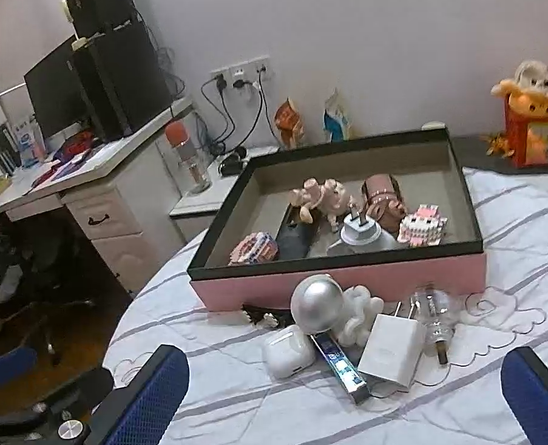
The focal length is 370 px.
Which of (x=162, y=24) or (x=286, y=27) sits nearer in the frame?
(x=286, y=27)

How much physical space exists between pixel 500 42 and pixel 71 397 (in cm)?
128.7

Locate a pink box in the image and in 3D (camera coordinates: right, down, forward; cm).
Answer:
[349,280], at (6.5, 5.0, 31.8)

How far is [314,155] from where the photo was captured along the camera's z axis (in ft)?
1.685

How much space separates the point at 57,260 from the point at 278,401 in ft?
5.457

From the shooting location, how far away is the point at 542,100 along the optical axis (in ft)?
2.473

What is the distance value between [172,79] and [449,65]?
104.6 centimetres

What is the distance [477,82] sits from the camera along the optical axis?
1030mm

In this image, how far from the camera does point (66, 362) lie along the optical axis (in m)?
1.514

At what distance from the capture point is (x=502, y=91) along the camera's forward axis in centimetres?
85.4

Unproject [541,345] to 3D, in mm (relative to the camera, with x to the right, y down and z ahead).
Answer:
(203, 95, 222)

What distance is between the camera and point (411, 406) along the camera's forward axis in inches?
9.19

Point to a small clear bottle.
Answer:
[435,320]

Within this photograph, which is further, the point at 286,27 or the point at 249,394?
the point at 286,27

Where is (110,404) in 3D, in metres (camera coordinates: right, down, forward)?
(-0.043, 0.044, 0.080)

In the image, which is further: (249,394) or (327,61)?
(327,61)

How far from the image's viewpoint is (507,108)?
0.950 m

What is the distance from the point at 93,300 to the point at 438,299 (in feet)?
6.321

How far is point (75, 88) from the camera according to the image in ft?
4.529

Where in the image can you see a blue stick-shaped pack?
(340, 364)

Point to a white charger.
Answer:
(391,348)
